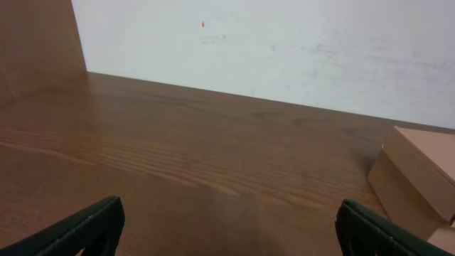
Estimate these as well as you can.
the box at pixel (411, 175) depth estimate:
0.279 m
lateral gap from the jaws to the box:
0.223 m to the right
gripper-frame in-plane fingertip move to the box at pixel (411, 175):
0.223 m to the right, then 0.102 m down
